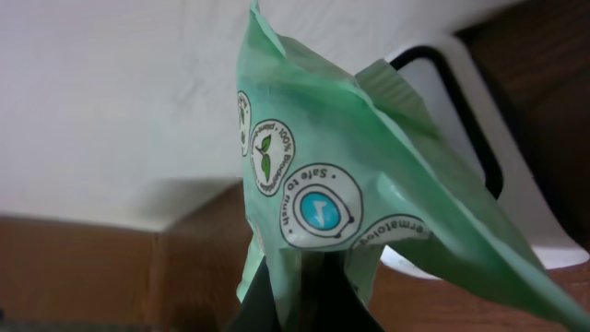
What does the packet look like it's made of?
Thin, flexible plastic film
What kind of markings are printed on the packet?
Round white badges with icons and text
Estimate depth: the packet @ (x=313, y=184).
The camera depth at the packet @ (x=313, y=184) is 71 millimetres.
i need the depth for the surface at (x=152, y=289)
The surface at (x=152, y=289) lies at roughly 720 millimetres from the camera.
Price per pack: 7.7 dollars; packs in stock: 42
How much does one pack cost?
One pack costs 7.7 dollars.
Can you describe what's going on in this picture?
A pale green plastic packet with round printed badges is held up close to the camera, apparently by dark gripper fingers at the bottom edge. Behind it, out of focus, are a white object with a black band, a brown wooden-looking surface and a large pale area.
